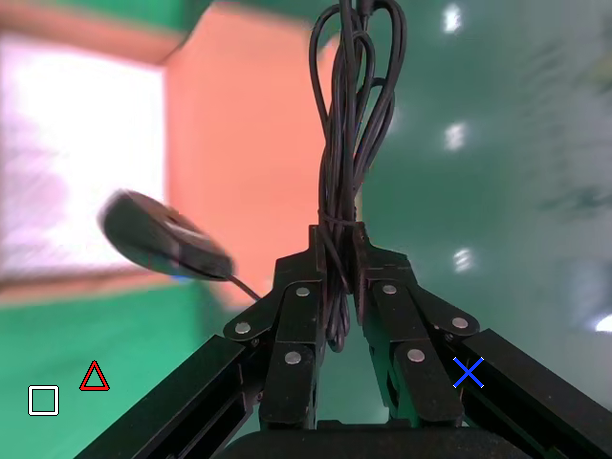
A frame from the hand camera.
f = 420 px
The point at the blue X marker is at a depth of nine centimetres.
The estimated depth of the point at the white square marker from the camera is thirty-seven centimetres.
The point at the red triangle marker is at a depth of forty centimetres.
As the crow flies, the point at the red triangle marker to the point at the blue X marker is forty centimetres.
